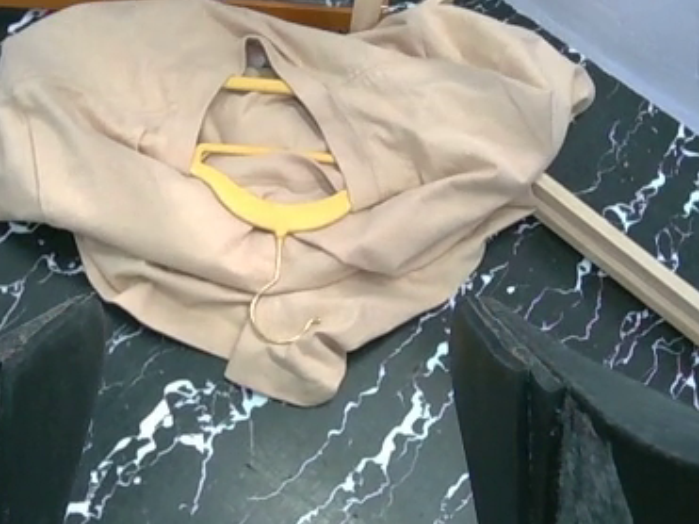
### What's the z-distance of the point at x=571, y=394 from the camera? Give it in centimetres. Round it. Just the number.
9

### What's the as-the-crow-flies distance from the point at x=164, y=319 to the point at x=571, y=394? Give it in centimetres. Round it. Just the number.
47

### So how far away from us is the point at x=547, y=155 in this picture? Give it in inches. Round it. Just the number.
23

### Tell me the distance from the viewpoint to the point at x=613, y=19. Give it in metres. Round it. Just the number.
0.70

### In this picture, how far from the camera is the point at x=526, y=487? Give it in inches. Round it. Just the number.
4

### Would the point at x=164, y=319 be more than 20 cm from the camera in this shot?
yes

